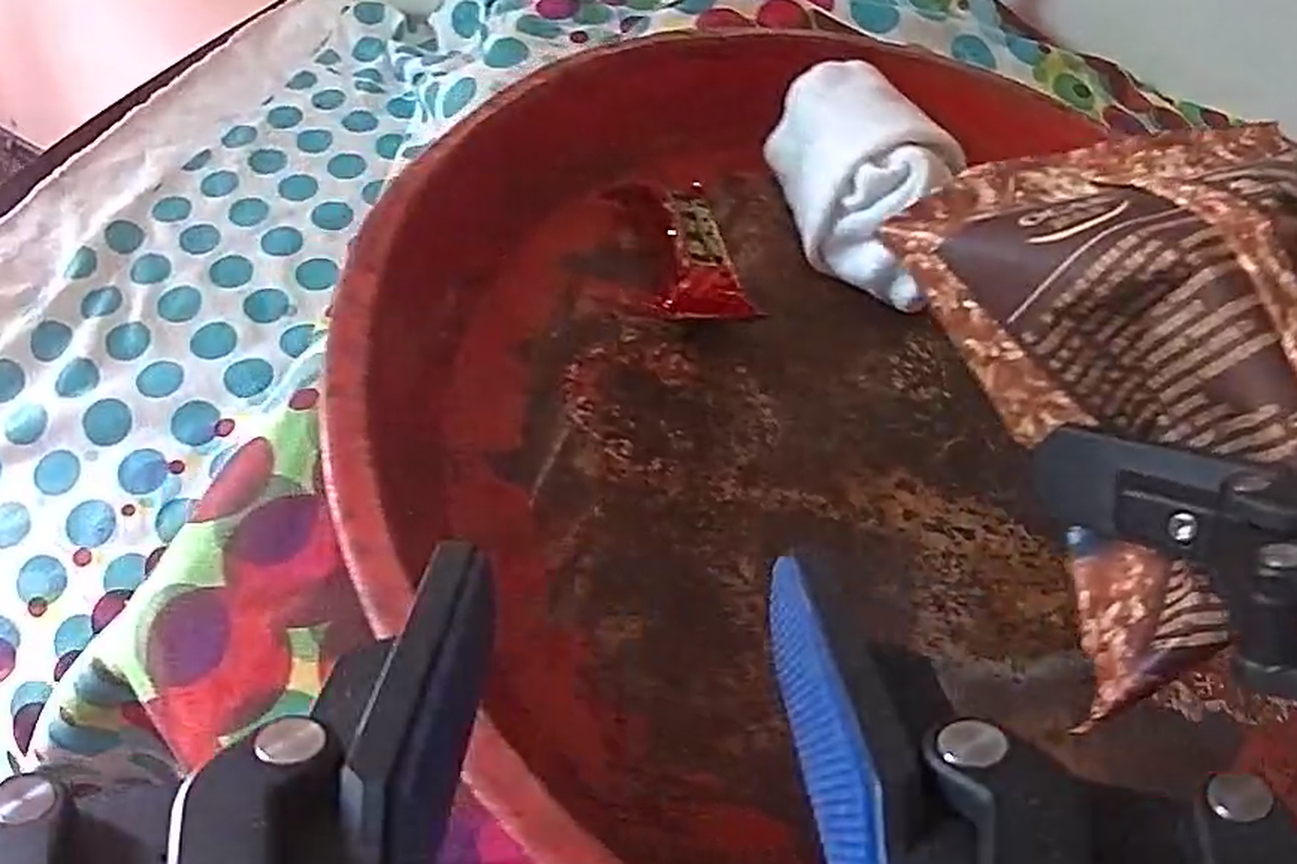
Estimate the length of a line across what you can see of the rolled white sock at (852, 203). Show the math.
Actual span ~ 6.2 cm
Opposite edges: (822, 275), (900, 93)
Apparent span = sqrt((900 - 822)**2 + (275 - 93)**2) = 198 px
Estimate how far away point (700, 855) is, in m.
0.159
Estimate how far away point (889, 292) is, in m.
0.266
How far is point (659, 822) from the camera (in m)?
0.163
